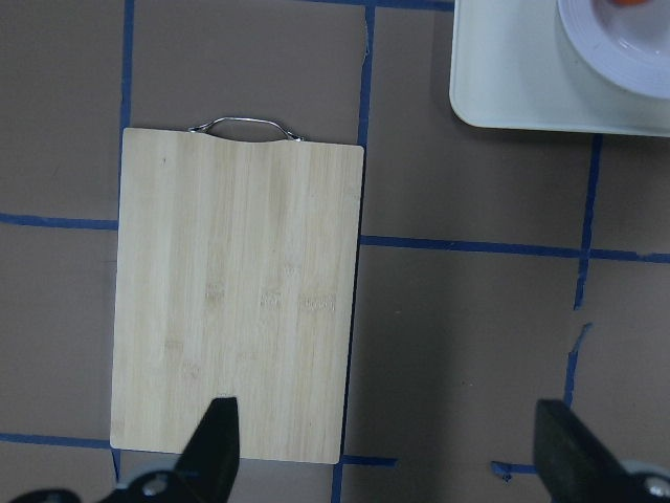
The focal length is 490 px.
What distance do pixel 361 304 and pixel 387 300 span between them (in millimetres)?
28

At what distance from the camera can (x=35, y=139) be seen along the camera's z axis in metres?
0.49

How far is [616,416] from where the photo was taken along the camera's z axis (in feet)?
1.70

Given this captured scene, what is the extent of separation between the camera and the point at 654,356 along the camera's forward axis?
0.51 metres

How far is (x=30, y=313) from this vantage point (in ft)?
1.68

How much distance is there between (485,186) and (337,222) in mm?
155

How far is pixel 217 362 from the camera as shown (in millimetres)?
504

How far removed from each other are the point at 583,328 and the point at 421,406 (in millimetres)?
188

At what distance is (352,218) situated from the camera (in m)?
0.49

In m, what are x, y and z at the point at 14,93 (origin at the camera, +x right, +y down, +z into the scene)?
(-0.328, -0.162, 0.489)

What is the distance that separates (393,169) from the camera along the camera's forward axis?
49.6 cm

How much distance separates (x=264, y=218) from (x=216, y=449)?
15.01 inches

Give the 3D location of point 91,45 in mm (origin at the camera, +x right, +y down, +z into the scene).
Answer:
(-246, -208, 485)

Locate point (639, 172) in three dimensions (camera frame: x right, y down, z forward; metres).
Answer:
(0.307, -0.083, 0.494)

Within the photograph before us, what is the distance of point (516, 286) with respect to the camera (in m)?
0.50

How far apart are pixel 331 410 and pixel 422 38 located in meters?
0.39

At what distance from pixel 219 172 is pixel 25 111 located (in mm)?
207

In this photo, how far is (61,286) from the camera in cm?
50.8
